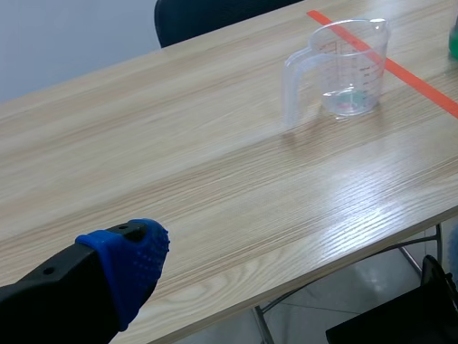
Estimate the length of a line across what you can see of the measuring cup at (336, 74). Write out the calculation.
Physical size ≈ 10.9 cm
Opposite edges: (327, 25), (344, 115)
Apparent size = √((344 - 327)² + (115 - 25)²) = 92 px
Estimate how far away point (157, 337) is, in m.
0.293
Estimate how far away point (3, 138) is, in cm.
55.5
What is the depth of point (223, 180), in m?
0.405
